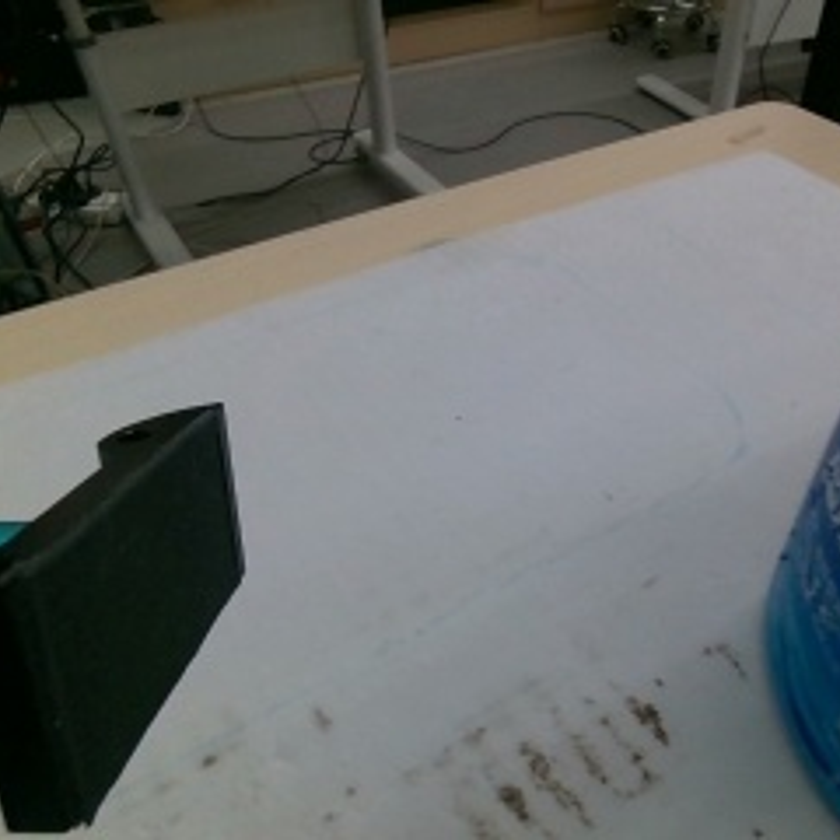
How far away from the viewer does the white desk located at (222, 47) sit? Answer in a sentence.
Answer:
The camera sees the white desk located at (222, 47) at a depth of 1475 millimeters.
